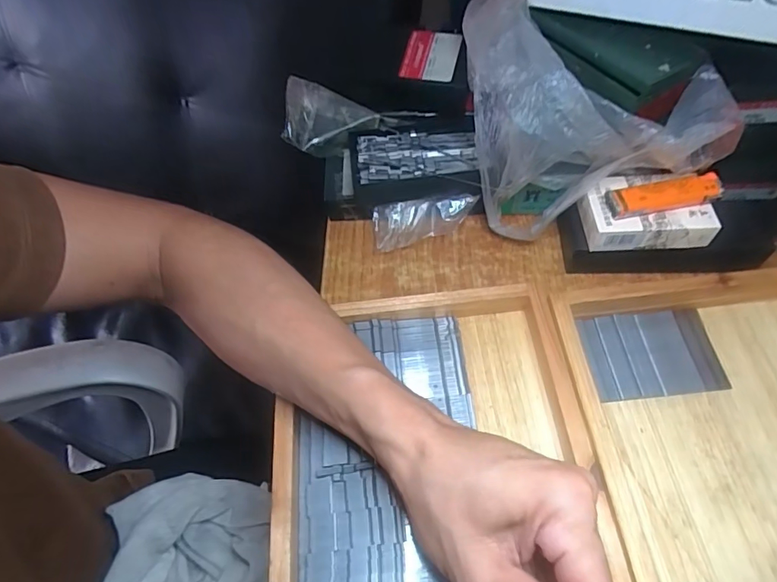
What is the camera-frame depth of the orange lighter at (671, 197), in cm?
34.8
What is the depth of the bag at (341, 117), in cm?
40.3
